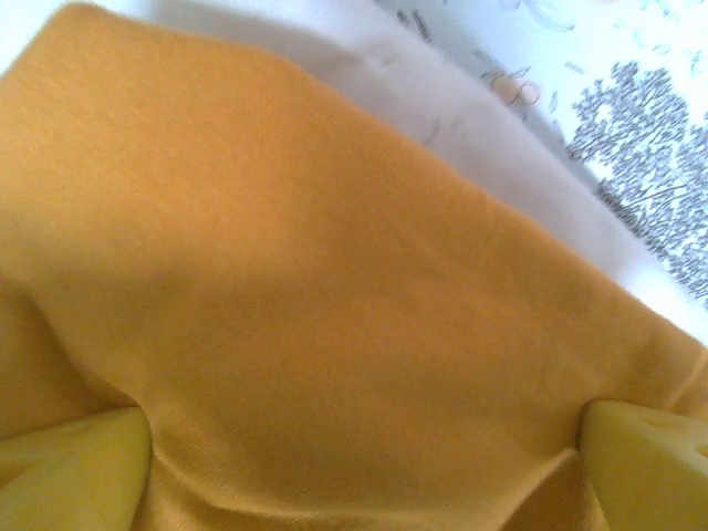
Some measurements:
> The point at [188, 168] — depth? Answer in cm.
around 9.4 cm
> Estimate how far from the lens the point at [397, 198] is. Answer in cm.
around 9.9 cm
> How far does the point at [75, 189] lie from the point of view of this shot? Answer in cm.
around 9.1 cm
